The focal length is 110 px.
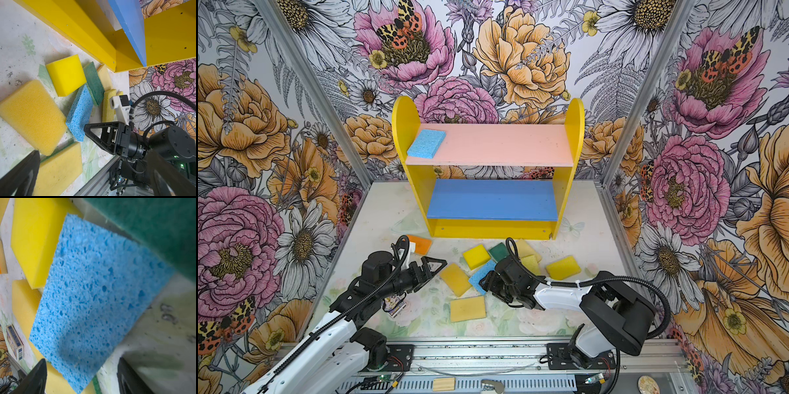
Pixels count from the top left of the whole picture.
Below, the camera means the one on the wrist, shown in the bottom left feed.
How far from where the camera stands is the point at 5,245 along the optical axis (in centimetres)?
21.3

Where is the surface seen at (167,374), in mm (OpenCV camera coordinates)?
(45, 48, 77)

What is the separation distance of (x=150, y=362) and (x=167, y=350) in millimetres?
16

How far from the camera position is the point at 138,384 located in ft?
0.214

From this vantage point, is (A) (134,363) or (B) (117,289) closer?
(B) (117,289)

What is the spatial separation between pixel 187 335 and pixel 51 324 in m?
0.096

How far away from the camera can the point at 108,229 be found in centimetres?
8.5

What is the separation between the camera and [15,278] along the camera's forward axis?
213mm

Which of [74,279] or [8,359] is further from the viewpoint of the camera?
[8,359]

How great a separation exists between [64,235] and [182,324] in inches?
3.56

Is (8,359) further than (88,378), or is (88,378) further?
(8,359)

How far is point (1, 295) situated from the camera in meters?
0.325

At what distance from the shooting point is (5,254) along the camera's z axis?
228 millimetres

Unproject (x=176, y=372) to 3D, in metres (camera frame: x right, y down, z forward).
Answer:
(0.048, 0.045, 0.074)

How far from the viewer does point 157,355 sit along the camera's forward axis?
0.079m

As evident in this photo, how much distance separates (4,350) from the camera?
48.7cm

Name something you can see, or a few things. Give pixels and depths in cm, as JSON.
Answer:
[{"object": "blue sponge", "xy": [89, 299], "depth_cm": 7.7}]

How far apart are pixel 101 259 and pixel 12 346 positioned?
0.379 metres
